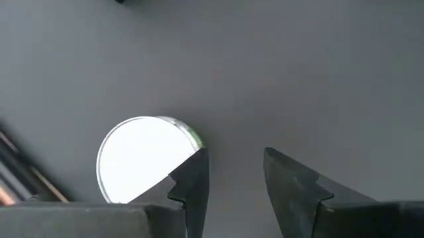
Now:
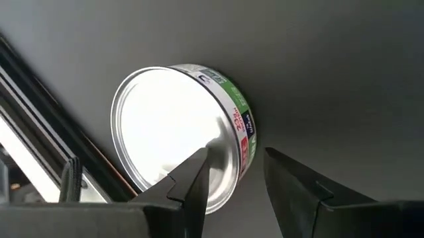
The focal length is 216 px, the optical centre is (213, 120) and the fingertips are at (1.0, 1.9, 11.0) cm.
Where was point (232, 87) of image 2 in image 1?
[192, 131]
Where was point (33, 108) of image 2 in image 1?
out of view
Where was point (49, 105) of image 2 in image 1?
[8, 154]
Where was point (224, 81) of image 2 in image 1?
[188, 128]
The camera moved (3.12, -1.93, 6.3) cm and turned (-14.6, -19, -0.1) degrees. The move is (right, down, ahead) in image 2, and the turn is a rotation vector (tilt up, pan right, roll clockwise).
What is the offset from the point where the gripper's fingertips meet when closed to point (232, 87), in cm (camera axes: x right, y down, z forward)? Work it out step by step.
Same point in image 1: (192, 131)
Lens distortion: small
With the camera's turn undone = (192, 131) rotated by (14.6, 19, 0.1) degrees = (265, 74)
Disparity in x = 265 - 232 = 33 px
Pixels from centre = 265 - 213 = 52 px
Depth = (focal length × move right - pixels from centre × move ahead) / disparity = (216 × 3.12 - 52 × 6.3) / 33 = (673.92 - 327.6) / 33 = 346.32 / 33 = 10.5 cm
Right of the camera = (x - centre x) × depth / focal length = (232 - 213) × 10.5 / 216 = 0.9 cm
Down from the camera = (y - centre y) × depth / focal length = (87 - 120) × 10.5 / 216 = -1.6 cm
From the fingertips = (right, down, depth) - fingertips = (0.9, -1.6, 10.5) - (1.0, 1.9, 11.0) = (-0.1, -3.5, -0.5) cm
Between the fingers? no
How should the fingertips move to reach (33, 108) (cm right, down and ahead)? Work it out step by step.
Same point in image 1: out of view, so can't triangulate
Depth ≈ 20.0 cm
Right of the camera ≈ -17.0 cm
Down from the camera ≈ -1.2 cm
From the fingertips = (right, down, depth) - fingertips = (-17.0, -1.2, 20.0) - (1.0, 1.9, 11.0) = (-18.0, -3.1, 9.0) cm
Between the fingers? no
